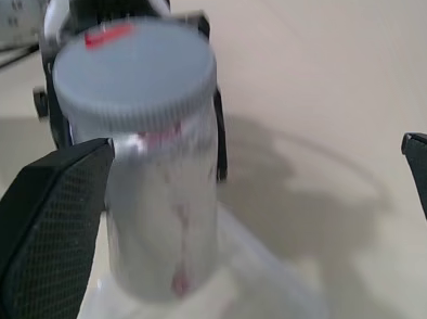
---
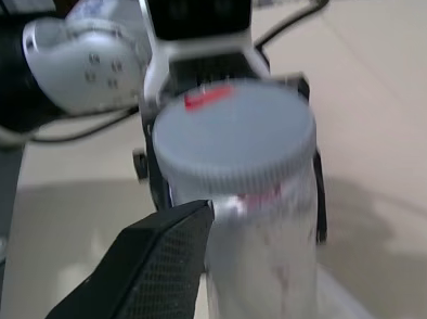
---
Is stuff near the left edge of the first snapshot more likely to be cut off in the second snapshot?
no
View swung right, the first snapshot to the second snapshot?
no
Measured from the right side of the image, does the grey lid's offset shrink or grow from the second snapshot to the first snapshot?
grow
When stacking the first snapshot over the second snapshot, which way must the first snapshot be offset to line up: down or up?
down
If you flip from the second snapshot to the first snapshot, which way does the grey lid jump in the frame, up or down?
up
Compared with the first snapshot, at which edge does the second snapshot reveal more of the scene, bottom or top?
top
